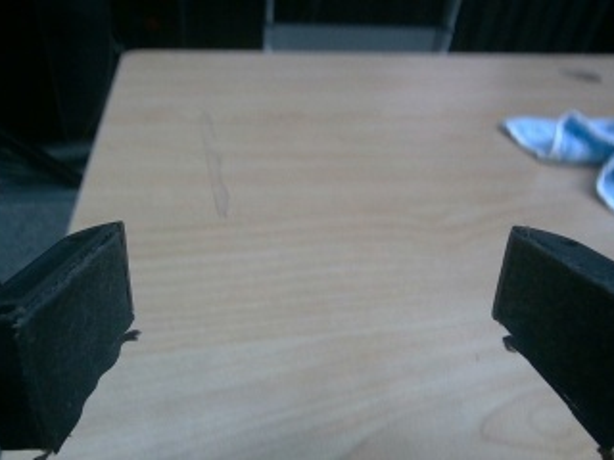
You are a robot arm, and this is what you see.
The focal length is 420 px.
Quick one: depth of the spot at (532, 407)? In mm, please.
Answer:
About 158 mm from the camera.
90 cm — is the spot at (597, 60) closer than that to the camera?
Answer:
yes
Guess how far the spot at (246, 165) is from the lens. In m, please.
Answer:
Looks like 0.273 m.
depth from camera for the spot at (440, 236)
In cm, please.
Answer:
About 23.2 cm.
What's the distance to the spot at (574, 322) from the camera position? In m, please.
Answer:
About 0.076 m from the camera.
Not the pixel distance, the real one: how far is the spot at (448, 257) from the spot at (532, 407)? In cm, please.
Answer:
About 8.0 cm.
